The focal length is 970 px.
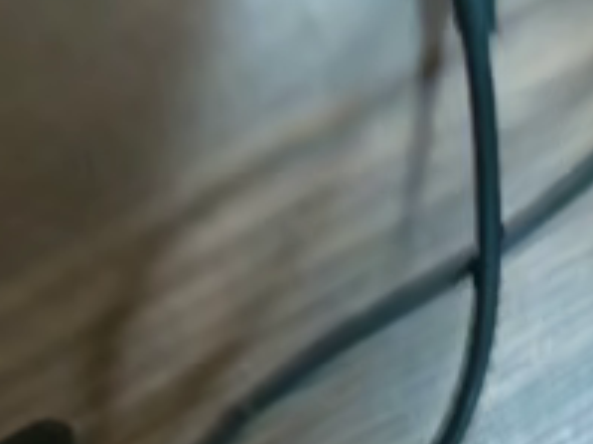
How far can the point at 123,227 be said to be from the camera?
17.7cm

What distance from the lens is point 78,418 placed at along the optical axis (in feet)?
0.61

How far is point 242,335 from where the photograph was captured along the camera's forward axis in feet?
0.61

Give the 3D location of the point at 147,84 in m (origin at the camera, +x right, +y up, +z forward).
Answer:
(-0.025, 0.024, 0.170)

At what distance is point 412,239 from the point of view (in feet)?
0.60

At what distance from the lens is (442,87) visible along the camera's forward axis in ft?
0.57

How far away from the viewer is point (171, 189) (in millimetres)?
175

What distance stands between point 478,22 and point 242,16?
0.134 feet

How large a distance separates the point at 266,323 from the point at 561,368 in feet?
0.20

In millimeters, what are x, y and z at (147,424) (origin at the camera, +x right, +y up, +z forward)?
(-26, -37, 189)

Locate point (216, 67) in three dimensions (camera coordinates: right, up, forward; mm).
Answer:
(-13, 27, 170)

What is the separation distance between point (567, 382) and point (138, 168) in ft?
0.31

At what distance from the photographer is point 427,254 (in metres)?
0.18

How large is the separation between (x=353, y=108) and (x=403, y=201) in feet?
0.07

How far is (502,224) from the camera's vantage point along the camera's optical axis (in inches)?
7.24

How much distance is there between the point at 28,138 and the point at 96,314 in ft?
0.11

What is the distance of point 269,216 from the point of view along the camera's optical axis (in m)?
0.18
